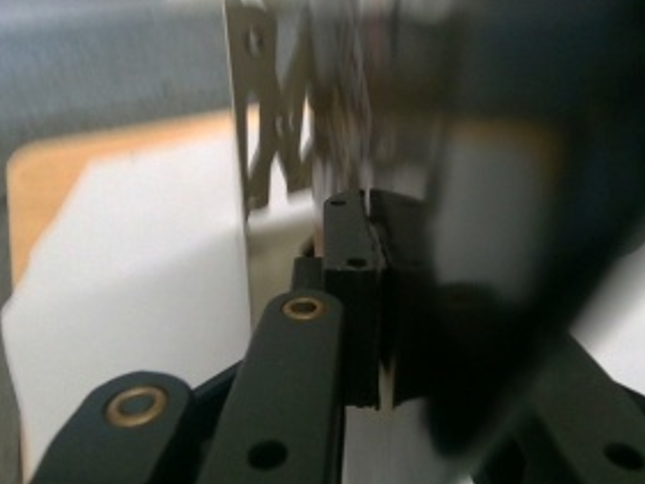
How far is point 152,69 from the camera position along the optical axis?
1433mm

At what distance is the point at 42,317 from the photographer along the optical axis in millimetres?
307

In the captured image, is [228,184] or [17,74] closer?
[228,184]

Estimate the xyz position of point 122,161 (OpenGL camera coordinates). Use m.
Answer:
(-0.150, 0.061, -0.382)

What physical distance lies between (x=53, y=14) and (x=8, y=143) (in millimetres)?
520

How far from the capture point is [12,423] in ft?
2.97

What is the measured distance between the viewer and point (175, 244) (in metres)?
0.35

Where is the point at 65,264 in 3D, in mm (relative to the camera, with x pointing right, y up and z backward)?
(-166, -15, -329)

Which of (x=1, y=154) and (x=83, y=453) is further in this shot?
(x=1, y=154)

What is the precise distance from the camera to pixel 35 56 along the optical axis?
1.42m

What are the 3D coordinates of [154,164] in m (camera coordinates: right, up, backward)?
(-0.126, 0.059, -0.383)

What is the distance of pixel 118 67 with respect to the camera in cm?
142.6

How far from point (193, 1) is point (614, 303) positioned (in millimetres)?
1649

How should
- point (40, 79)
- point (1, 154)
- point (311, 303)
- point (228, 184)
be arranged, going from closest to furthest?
point (311, 303) < point (228, 184) < point (1, 154) < point (40, 79)

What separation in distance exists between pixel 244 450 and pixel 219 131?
38.2cm

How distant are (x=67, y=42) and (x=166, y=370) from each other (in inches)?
58.05

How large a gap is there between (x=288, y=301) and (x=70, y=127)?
1397 millimetres

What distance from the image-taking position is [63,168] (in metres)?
0.39

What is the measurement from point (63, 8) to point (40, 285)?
155.1 cm

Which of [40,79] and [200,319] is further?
[40,79]

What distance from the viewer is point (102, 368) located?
294mm

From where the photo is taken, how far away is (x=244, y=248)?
34.9 centimetres

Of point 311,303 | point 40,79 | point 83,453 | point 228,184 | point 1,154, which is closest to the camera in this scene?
point 83,453
